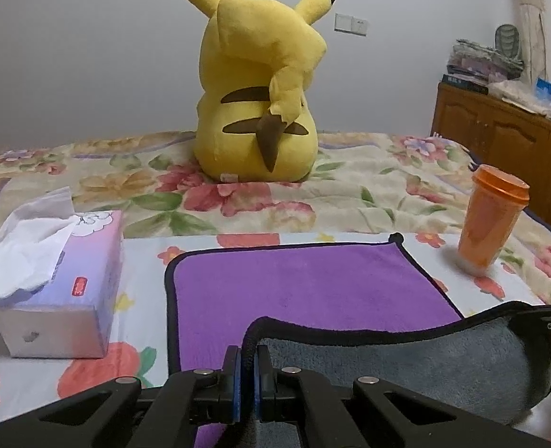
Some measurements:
**Question:** Straight-line distance, point (300, 248) to the flowered bedspread at pixel (366, 180) (meters)? No need to be exact. Use a full sentence.
**Answer:** In the real scene, point (300, 248) and the flowered bedspread at pixel (366, 180) are separated by 0.36 m, point to point.

**Question:** Is the distance from the camera to the flowered bedspread at pixel (366, 180) greater than the distance to the tissue box at pixel (57, 295)?
**Answer:** Yes

**Question:** Not the pixel distance, the real one: how far is the tissue box at pixel (57, 295) from the yellow Pikachu plush at pixel (259, 85) (meters)? No need to be exact. Use a full sentence.
**Answer:** Taking depth into account, the tissue box at pixel (57, 295) and the yellow Pikachu plush at pixel (259, 85) are 0.49 m apart.

**Question:** I'd like the distance from the camera to the towel at pixel (304, 285). (Unit: meters) No need to be exact. Use a full sentence.
**Answer:** The towel at pixel (304, 285) has a depth from the camera of 0.35 m.

**Question:** Say the depth of the yellow Pikachu plush at pixel (259, 85). (Unit: meters) No need to be exact. Use a full sentence.
**Answer:** In this image, the depth of the yellow Pikachu plush at pixel (259, 85) is roughly 0.59 m.

